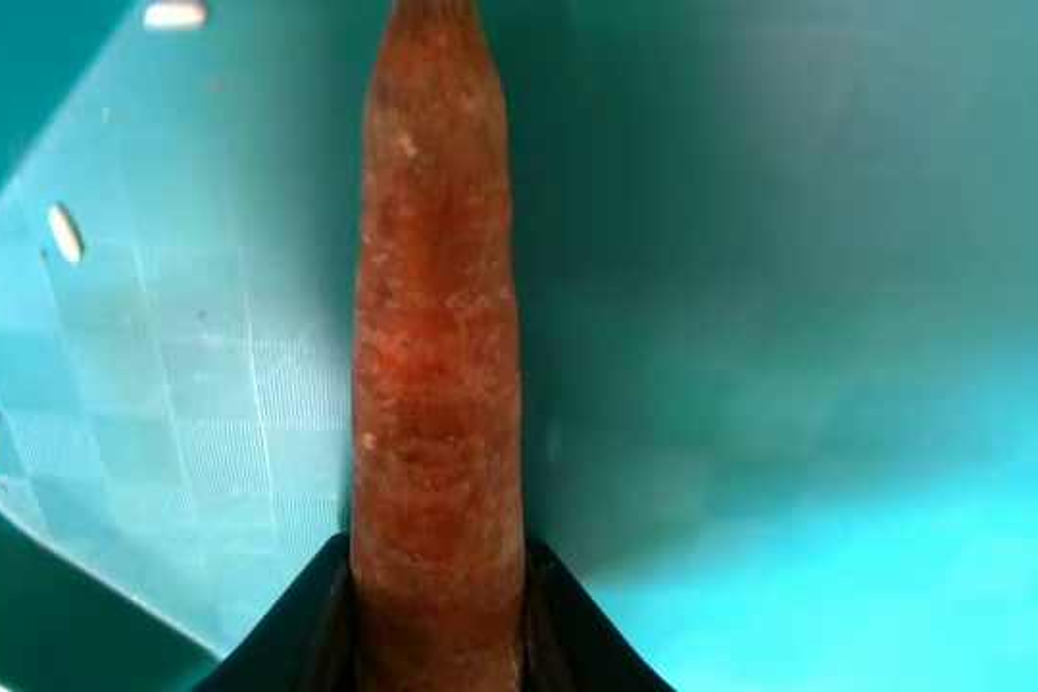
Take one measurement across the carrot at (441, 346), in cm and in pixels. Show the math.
Physical size ≈ 1.8 cm
Endpoints: (354, 346), (516, 346)
Size in pixels = 516 − 354 = 162 px
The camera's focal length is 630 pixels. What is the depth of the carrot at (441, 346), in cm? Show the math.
Depth = focal length × physical size / size in pixels = 630 × 1.8 / 162 = 7.0 cm
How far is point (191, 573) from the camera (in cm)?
10.1
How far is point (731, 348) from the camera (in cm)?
7.6
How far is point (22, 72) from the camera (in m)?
0.063
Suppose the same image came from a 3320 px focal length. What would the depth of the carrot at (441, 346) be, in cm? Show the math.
Depth = focal length × physical size / size in pixels = 3320 × 1.8 / 162 = 36.9 cm
